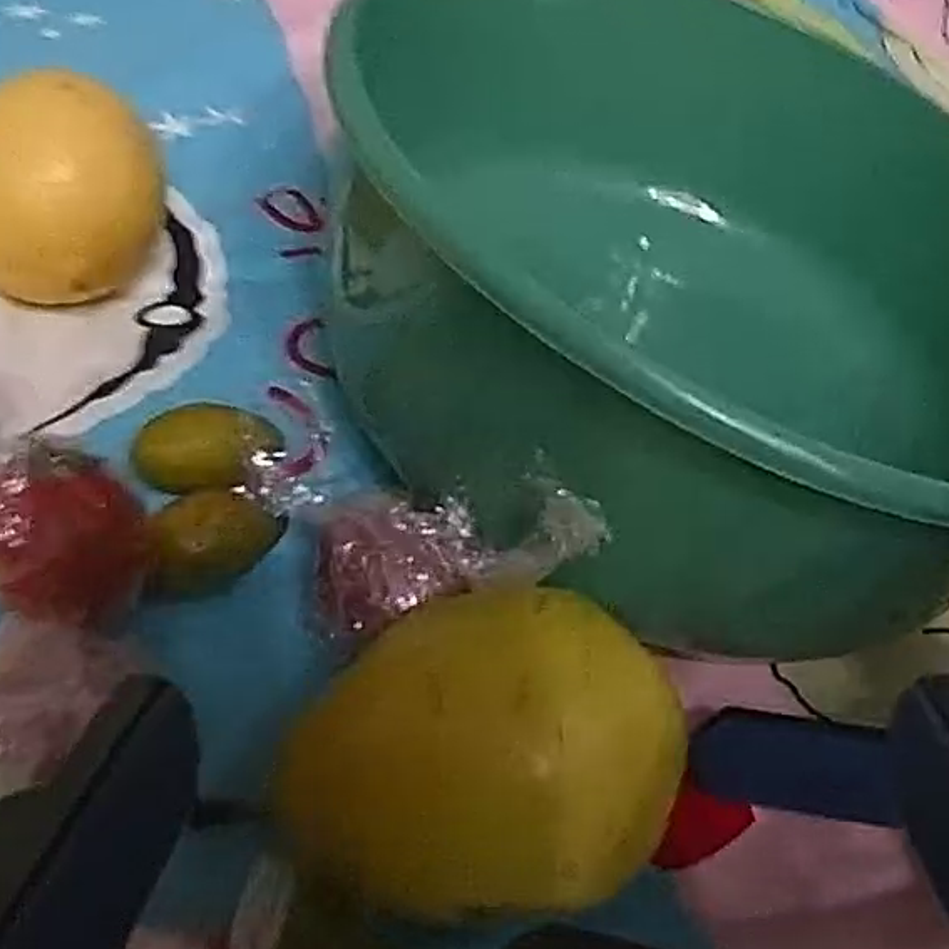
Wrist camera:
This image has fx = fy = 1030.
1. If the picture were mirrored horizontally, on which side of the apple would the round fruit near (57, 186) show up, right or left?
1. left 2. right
2.
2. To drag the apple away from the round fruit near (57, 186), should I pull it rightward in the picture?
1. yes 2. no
1.
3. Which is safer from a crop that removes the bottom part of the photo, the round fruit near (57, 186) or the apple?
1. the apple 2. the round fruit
2.
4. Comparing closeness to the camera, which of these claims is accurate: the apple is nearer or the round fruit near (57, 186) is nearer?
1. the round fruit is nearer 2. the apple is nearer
2.
